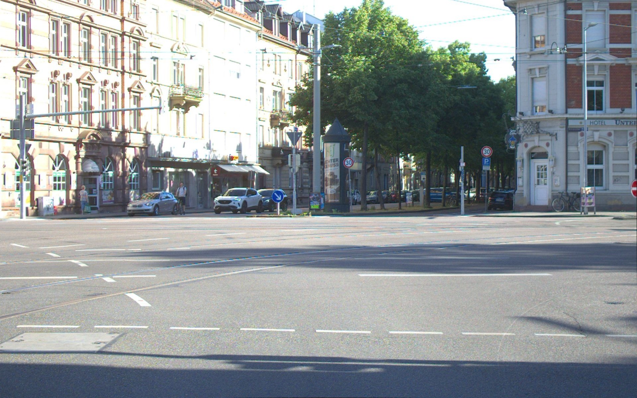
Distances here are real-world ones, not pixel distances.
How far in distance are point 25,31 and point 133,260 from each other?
44.4 meters

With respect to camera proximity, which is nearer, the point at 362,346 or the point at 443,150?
the point at 362,346

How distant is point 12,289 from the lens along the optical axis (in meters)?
14.6

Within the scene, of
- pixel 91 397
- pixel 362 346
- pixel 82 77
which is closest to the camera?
pixel 91 397

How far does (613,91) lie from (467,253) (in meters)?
44.3

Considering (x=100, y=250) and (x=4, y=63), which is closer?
(x=100, y=250)

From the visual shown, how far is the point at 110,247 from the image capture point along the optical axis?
77.6ft

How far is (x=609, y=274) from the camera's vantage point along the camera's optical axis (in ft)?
57.6

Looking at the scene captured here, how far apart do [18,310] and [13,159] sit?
48.9 m

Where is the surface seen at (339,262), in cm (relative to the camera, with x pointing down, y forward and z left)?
(114, 1947, -40)

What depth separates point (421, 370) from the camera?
8.87 m

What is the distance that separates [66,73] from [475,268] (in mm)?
50262

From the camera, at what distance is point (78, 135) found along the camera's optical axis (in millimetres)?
66569

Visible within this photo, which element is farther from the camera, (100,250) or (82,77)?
(82,77)

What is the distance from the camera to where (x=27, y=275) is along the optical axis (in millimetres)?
16773

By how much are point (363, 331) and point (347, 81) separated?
56.3 m

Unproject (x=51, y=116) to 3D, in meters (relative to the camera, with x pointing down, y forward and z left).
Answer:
(-4.37, 63.38, 14.75)

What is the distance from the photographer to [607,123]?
57342 millimetres

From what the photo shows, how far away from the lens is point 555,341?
1057 cm

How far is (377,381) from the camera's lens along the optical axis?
838 centimetres

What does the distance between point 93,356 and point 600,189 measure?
46.0 m

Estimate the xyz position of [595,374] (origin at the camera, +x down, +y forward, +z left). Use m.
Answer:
(1.40, 8.92, -2.19)

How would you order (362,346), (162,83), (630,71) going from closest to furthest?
(362,346) → (630,71) → (162,83)
